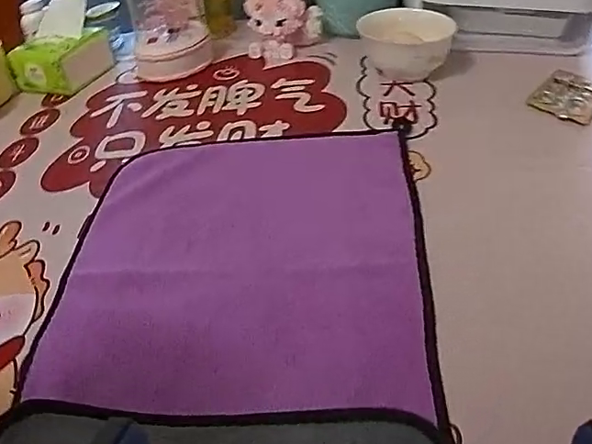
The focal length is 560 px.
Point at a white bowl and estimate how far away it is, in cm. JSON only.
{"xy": [407, 38], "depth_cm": 62.0}
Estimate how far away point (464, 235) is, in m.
0.44
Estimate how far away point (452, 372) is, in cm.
35.3
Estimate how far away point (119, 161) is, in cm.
53.4
